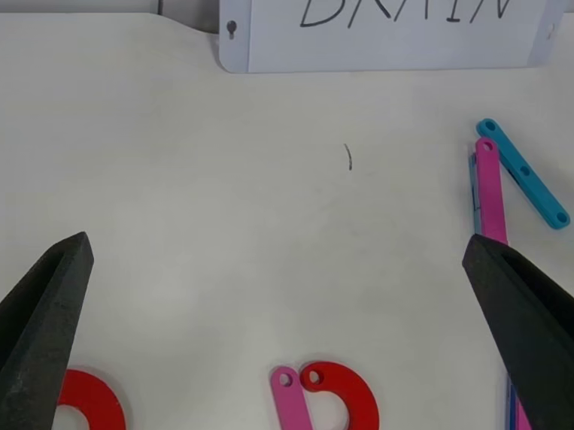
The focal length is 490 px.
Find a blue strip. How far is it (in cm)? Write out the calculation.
Location: (555, 215)
Endpoints: (481, 121), (564, 226)
Size in the image = √((564 - 481)² + (226 - 121)²) = 134 px
Real size ≈ 11.7 cm
Depth = focal length · real size / size in the image = 490 · 11.7 / 134 = 42.8 cm
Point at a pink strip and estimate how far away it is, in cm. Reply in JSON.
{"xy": [284, 380], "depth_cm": 31.4}
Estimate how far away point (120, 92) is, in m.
0.374
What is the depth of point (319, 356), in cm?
32.5
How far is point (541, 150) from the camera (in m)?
0.446
